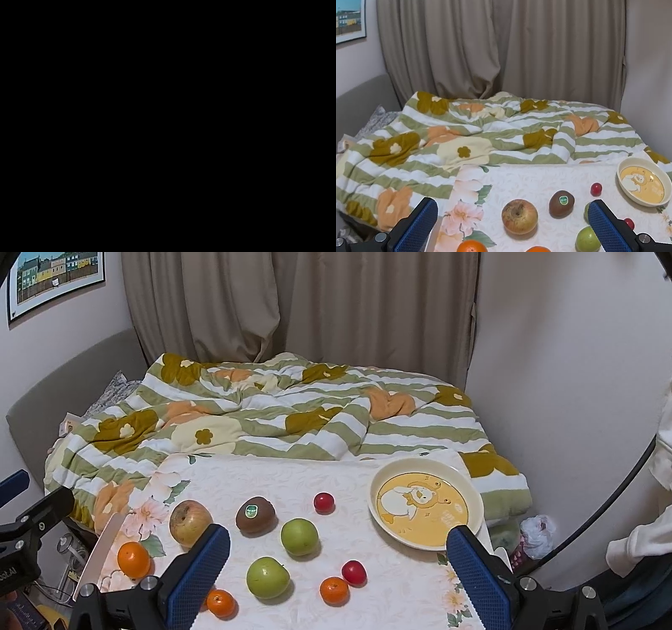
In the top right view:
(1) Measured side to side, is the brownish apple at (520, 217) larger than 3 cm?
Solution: yes
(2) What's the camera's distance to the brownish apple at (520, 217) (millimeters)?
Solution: about 315 mm
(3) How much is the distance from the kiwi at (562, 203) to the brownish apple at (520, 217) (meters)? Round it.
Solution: about 0.10 m
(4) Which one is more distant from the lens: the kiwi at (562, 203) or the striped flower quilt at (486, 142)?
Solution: the striped flower quilt
